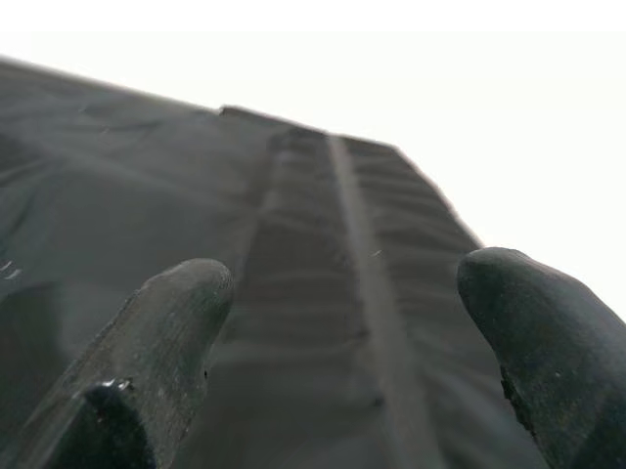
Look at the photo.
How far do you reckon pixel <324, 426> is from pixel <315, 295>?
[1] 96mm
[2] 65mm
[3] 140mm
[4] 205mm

[1]

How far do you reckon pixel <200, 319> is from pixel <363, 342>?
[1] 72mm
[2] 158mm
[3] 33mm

[2]

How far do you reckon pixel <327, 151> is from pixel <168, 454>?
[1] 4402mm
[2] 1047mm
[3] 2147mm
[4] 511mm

[4]

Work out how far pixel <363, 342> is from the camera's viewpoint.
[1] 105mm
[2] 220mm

[2]

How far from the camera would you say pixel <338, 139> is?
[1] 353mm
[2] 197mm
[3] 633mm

[3]

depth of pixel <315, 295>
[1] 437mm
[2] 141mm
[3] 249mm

[3]

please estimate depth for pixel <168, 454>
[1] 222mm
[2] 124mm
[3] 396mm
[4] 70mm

[4]

